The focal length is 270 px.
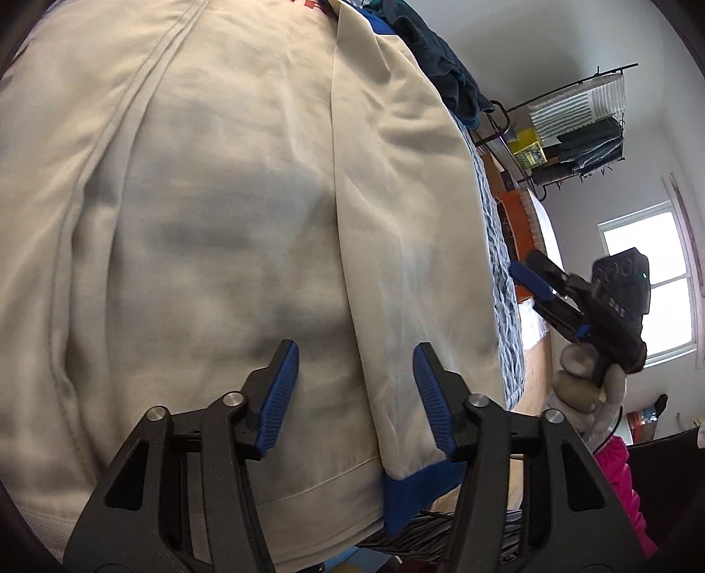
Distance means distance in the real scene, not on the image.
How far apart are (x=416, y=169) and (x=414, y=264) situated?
0.264 ft

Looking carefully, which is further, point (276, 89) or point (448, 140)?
point (448, 140)

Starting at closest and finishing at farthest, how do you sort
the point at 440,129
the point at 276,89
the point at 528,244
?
the point at 276,89 → the point at 440,129 → the point at 528,244

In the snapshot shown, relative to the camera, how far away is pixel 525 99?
1.541 metres

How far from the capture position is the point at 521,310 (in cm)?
155.5

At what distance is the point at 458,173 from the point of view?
196 millimetres

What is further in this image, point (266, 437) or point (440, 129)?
point (440, 129)

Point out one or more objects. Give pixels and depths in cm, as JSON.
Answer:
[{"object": "blue cuff", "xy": [414, 489], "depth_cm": 13.7}, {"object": "cream jacket", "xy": [212, 229], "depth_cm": 9.9}]

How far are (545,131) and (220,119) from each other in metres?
2.372

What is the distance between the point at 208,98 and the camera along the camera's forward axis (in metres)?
0.096

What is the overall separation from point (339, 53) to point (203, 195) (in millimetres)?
205

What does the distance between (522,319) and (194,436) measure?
1.907 meters

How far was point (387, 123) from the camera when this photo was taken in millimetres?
193

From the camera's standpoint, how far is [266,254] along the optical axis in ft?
0.379

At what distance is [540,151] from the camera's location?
165.8 centimetres

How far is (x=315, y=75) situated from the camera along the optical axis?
164mm

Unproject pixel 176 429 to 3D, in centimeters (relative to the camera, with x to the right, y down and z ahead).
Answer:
(-5.5, 4.7, 6.4)

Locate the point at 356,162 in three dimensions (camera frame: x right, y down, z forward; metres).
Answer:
(0.004, -0.076, 0.164)
